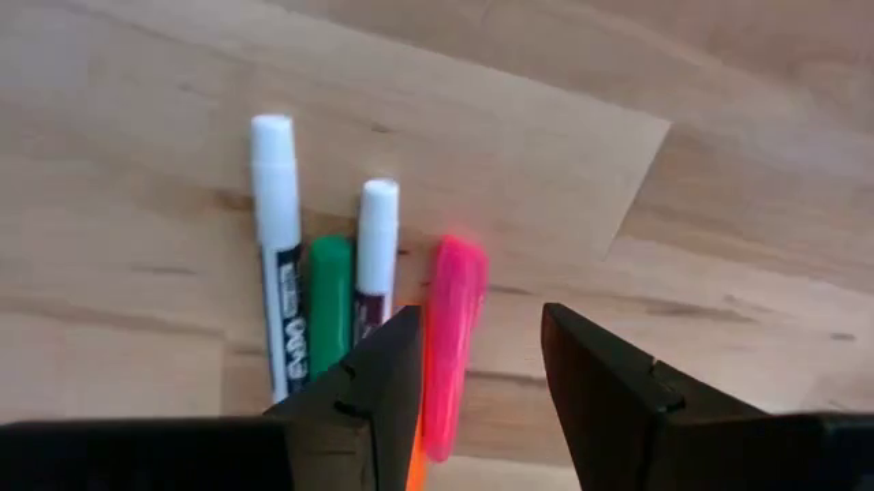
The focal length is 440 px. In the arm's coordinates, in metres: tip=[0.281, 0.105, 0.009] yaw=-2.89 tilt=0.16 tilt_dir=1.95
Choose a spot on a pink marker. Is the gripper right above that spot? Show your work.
Pink marker: pixel (454, 321)
Where the gripper would land: (481, 280)
Error right in the image ≈ -0.008 m
Error up in the image ≈ -0.012 m
Image right, in the arm's axes = (cos(yaw), sin(yaw)) = (cos(-2.89), sin(-2.89)) = (-0.969, -0.249)
Image up, in the arm's axes = (-sin(yaw), cos(yaw)) = (0.249, -0.969)
Move = error right · image right + error up · image up = -0.008 · (-0.969, -0.249) + (-0.012) · (0.249, -0.969) = (0.005, 0.014) m
New position = tip + move = (0.281, 0.105) + (0.005, 0.014) = (0.286, 0.119) m
Length of the move = √(0.005² + 0.014²) = 0.015 m
Lined up (within 0.02 m)? 0.015 < 0.02, so yes
